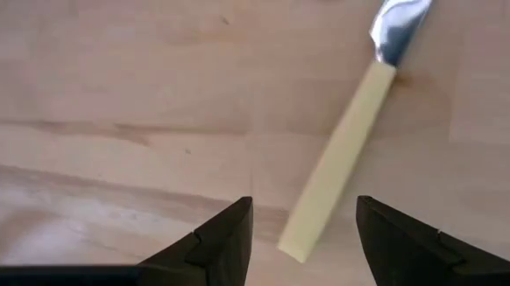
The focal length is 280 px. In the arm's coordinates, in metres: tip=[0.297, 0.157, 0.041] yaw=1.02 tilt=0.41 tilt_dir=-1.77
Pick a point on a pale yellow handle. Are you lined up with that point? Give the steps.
Pale yellow handle: at (338, 179)
Spot straight below the gripper: (323, 171)
Error right in the picture ~ 0.007 m
Error up in the picture ~ -0.002 m
Picture right, in the arm's axes = (cos(yaw), sin(yaw)) = (cos(1.02), sin(1.02)) = (0.523, 0.852)
Picture up, in the arm's axes = (-sin(yaw), cos(yaw)) = (-0.852, 0.523)
Move = error right * picture right + error up * picture up = 0.007 * (0.523, 0.852) + (-0.002) * (-0.852, 0.523) = (0.005, 0.005) m
Goal = tip + move = (0.297, 0.157) + (0.005, 0.005) = (0.302, 0.162) m
Distance to move = sqrt(0.005**2 + 0.005**2) = 0.007 m
Lined up (within 0.02 m)? 0.007 < 0.02, so yes
